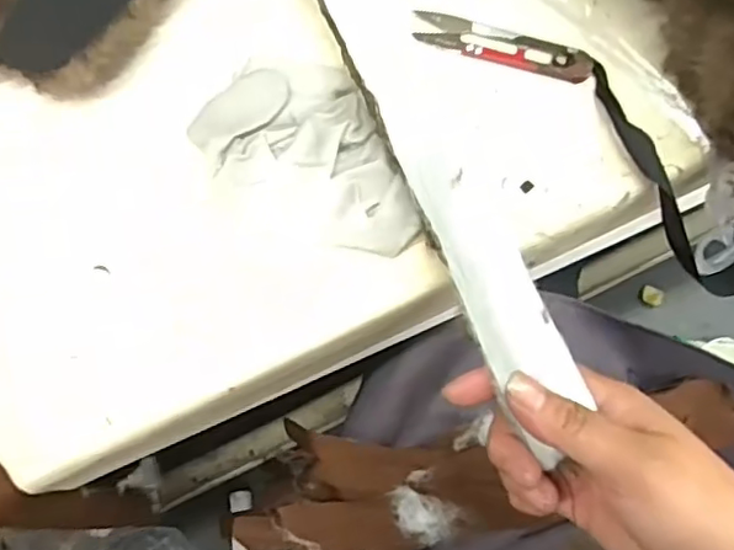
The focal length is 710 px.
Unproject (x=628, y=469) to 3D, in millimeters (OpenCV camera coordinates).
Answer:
(99, 73, 268)

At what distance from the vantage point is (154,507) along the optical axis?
1.651ft

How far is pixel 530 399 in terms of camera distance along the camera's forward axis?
0.28m

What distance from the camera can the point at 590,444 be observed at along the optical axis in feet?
0.90

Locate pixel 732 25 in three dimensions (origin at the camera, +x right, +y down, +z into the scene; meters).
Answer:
(0.171, -0.117, 0.337)

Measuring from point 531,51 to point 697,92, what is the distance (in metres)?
0.09

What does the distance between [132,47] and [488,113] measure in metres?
0.19

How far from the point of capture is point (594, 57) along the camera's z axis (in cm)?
38.8

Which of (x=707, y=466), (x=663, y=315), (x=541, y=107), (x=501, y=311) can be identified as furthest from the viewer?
(x=663, y=315)

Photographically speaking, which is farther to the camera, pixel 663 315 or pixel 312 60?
pixel 663 315

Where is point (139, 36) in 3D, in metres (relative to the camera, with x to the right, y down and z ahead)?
(-0.119, -0.125, 0.372)

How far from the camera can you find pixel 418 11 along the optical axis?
0.40m

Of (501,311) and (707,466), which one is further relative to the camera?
(501,311)

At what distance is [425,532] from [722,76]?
279 millimetres

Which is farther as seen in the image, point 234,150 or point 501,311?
point 234,150

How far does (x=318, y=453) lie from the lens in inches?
17.43

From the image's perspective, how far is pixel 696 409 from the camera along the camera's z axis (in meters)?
0.55

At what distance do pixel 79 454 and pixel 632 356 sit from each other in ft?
1.30

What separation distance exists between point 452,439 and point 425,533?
0.05m

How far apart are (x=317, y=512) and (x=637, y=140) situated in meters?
0.28

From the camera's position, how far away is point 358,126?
371 millimetres

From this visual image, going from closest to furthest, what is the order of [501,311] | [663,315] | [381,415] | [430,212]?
[501,311] < [430,212] < [381,415] < [663,315]

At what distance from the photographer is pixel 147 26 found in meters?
0.37
